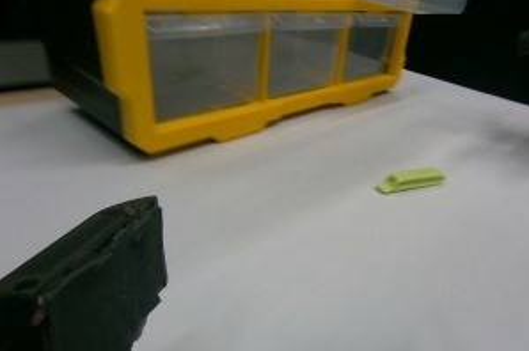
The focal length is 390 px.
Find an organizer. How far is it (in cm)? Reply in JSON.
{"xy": [189, 62], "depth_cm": 30.4}
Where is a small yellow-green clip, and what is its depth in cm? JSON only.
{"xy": [416, 178], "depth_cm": 31.5}
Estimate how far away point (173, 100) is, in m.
0.308
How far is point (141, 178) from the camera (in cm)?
28.2
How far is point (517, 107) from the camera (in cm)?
57.7
